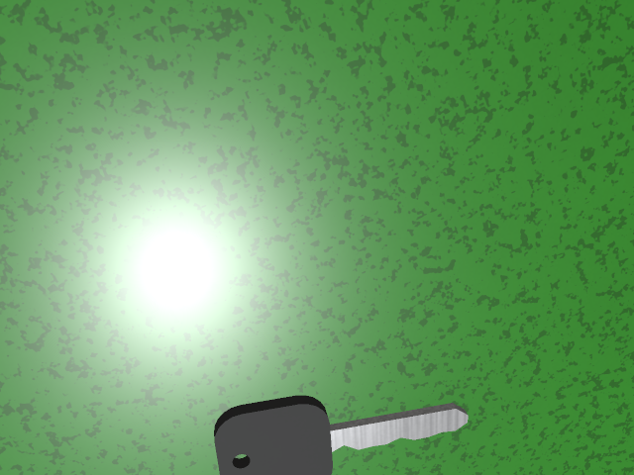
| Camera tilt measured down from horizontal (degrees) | 64° |
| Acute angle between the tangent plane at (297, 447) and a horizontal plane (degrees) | 0° |
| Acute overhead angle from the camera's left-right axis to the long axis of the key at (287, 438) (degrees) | 4° |
